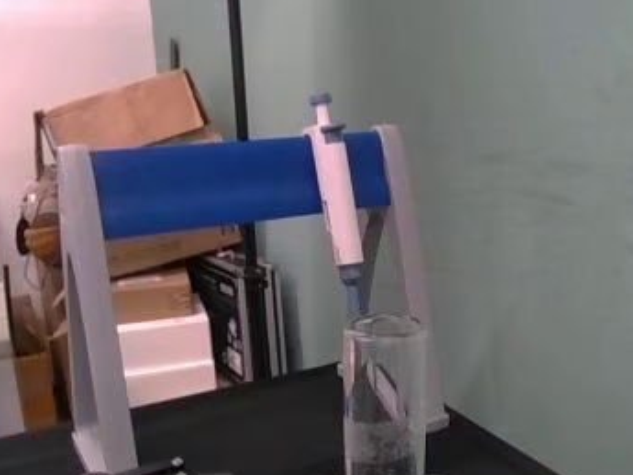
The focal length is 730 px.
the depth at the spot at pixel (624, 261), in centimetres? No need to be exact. About 83 centimetres from the camera.
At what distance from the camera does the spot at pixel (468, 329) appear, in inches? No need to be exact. Estimated at 44 inches.
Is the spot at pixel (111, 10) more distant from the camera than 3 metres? No
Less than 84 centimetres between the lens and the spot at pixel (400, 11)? No
